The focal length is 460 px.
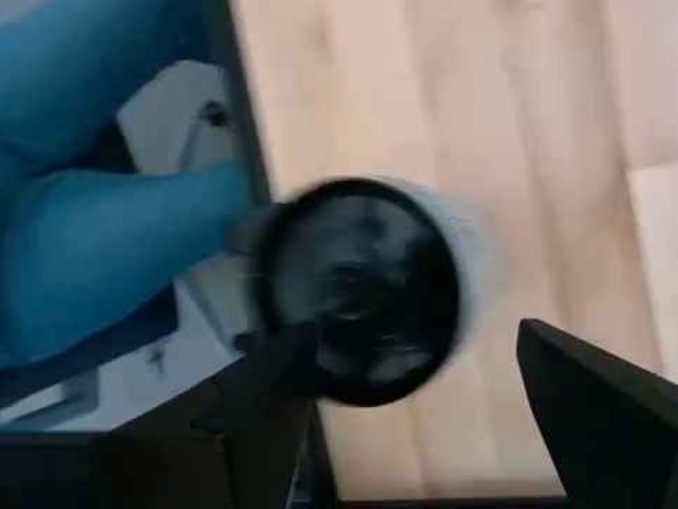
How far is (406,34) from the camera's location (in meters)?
0.245

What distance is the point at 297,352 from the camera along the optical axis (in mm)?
88

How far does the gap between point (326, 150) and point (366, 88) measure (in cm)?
4.1

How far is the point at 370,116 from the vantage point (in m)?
0.257

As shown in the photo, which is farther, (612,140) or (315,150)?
(315,150)

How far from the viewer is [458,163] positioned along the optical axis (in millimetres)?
240

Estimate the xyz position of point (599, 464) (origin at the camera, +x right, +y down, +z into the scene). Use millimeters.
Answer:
(43, 34, 71)

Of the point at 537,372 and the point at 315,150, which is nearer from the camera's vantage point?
the point at 537,372

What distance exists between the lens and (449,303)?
9.3 centimetres

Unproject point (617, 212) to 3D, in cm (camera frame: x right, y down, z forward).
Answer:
(13.7, -2.1, 21.2)

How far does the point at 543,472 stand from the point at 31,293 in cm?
47.4

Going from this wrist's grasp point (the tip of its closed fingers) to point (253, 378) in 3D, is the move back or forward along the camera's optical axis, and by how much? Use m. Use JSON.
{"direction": "back", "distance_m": 0.033}

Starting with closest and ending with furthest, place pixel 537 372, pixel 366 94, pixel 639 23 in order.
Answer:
pixel 537 372, pixel 639 23, pixel 366 94

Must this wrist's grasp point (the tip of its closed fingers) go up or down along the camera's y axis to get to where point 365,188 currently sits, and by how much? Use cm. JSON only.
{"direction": "up", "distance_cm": 3.3}

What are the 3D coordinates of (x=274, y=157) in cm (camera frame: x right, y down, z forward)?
(-3.8, -5.9, 28.2)

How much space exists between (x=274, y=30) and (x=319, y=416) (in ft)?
0.775

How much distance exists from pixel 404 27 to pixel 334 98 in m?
0.054

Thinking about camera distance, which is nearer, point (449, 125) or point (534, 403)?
point (534, 403)

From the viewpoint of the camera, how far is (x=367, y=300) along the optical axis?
0.098 meters

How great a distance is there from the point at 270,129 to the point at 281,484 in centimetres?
23.4

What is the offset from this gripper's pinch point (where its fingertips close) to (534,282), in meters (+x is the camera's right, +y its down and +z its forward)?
(0.082, -0.005, 0.123)

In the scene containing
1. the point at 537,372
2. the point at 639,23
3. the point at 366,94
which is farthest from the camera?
the point at 366,94

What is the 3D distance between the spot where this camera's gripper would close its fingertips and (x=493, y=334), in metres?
0.150

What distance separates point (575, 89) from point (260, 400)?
21.9cm

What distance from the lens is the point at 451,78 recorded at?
0.781ft

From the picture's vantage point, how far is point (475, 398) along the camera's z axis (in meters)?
0.248

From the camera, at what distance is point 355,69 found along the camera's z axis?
0.258 meters
